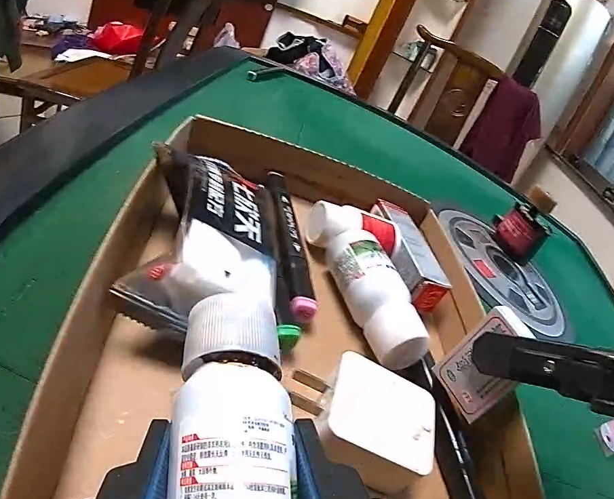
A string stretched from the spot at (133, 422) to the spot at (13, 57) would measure 150 centimeters.
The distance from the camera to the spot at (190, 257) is 15 centimeters.
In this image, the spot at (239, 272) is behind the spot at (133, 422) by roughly 3 centimeters.
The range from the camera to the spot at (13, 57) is 106 centimeters.
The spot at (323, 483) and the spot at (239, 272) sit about 10 centimeters from each other.
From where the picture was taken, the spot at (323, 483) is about 8 centimeters away.
